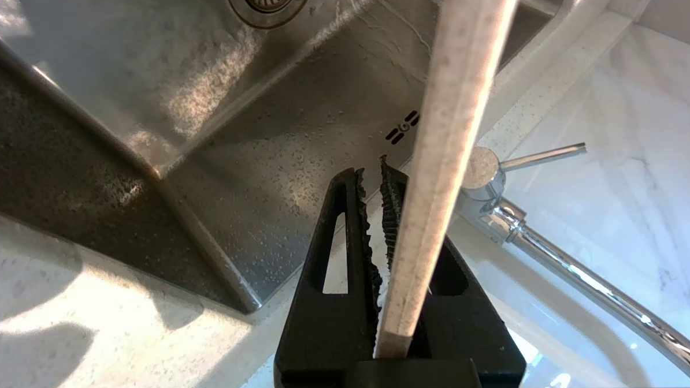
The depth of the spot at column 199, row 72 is 0.39 m.
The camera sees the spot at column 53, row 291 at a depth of 0.15 m.
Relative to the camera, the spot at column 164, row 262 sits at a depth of 0.25 m.
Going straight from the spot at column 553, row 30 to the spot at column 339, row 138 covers 0.29 m.
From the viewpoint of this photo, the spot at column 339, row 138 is 0.42 m away.
